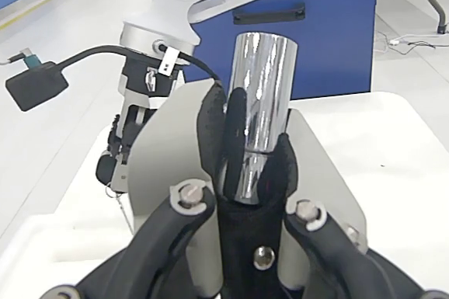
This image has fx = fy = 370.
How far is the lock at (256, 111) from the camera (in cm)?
12.4
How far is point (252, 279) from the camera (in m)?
0.11
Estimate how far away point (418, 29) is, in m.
2.69
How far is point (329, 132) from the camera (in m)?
0.65
